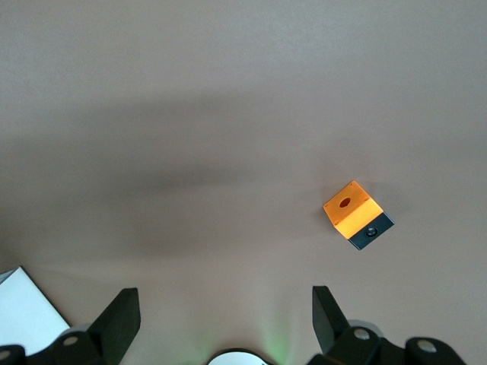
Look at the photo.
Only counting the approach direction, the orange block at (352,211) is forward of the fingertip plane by 28.3 cm.
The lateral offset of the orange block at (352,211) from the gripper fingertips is 17.7 cm right.
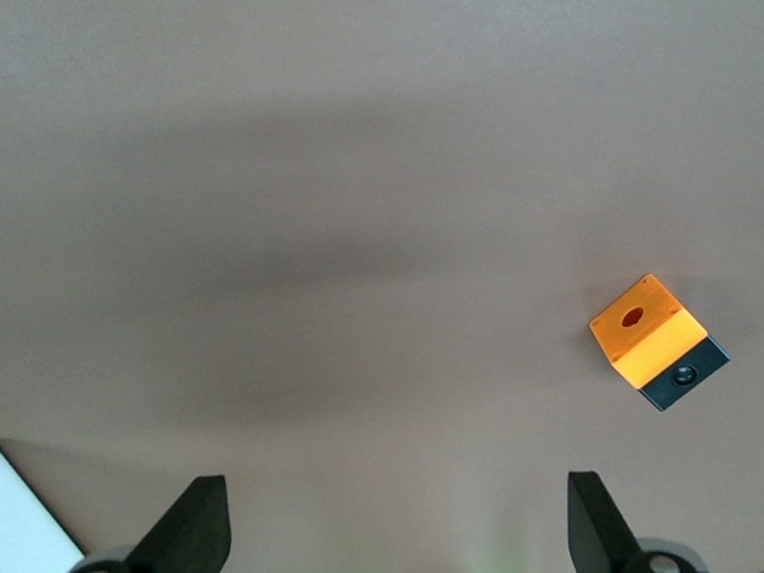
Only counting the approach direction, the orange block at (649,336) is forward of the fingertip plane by 27.8 cm.
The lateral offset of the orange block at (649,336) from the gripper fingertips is 17.8 cm right.
